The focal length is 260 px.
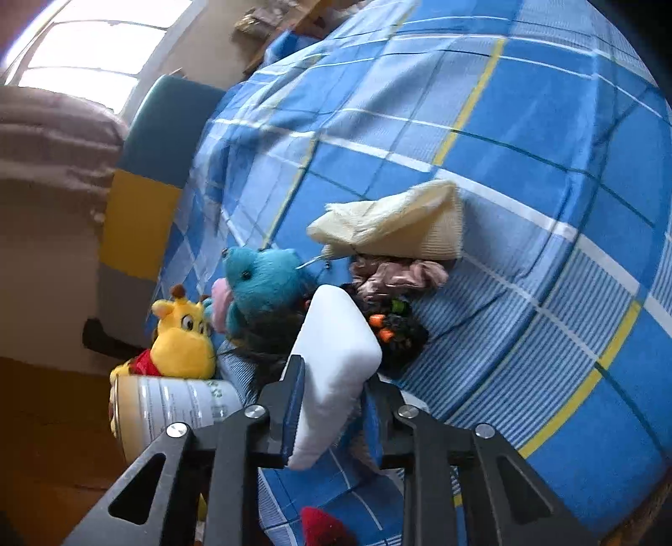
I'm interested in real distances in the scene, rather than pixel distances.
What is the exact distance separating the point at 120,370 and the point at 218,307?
0.723ft

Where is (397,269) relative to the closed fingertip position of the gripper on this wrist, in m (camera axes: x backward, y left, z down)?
(-0.004, -0.034, -0.049)

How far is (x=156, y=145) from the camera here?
1.977 feet

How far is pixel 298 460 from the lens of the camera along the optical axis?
4.81 inches

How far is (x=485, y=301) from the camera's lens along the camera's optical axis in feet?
0.378

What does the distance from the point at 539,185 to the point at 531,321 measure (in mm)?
73

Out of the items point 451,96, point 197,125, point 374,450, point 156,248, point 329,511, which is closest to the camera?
point 374,450

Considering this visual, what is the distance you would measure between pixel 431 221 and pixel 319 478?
0.687 ft

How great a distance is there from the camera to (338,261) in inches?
8.08

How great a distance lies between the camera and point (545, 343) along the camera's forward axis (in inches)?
3.44

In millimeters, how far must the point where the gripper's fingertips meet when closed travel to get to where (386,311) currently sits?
39

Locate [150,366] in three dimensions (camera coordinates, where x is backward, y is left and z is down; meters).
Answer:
(-0.322, 0.281, 0.114)

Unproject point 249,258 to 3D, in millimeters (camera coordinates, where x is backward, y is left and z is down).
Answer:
(-201, 65, -28)

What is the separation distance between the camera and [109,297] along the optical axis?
775mm

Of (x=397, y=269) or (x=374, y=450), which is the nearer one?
(x=374, y=450)

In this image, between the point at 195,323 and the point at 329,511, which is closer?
the point at 329,511

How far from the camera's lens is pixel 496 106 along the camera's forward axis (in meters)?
0.111

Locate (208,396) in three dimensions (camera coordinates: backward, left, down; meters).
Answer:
(-0.270, 0.147, 0.125)

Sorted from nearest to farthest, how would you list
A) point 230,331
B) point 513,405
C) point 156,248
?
1. point 513,405
2. point 230,331
3. point 156,248

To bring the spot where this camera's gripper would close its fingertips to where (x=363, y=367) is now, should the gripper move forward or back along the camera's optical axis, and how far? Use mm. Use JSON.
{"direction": "back", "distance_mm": 38}

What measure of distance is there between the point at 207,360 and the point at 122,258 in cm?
76.0

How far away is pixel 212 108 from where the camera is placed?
0.610 meters

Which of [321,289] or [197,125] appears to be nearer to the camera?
[321,289]

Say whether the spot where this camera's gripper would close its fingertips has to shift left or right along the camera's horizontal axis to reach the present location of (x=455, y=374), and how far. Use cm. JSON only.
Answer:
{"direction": "right", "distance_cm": 6.6}

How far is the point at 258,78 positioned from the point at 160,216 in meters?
0.553

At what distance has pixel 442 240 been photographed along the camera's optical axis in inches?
5.04

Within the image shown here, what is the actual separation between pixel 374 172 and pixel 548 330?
0.545 feet
